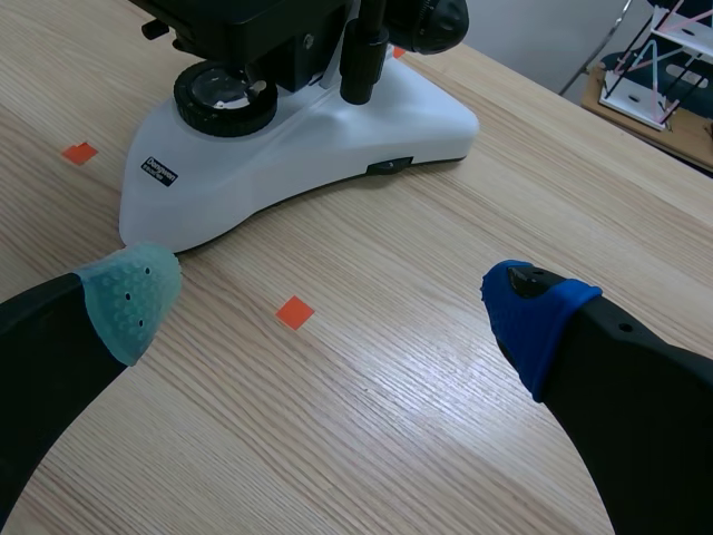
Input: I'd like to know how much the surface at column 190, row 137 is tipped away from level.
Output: 25 degrees
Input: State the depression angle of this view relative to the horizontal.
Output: 59 degrees
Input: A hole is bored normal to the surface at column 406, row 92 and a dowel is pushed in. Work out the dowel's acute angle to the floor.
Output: 76 degrees
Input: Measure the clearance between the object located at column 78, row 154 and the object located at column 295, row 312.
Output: 19.5cm
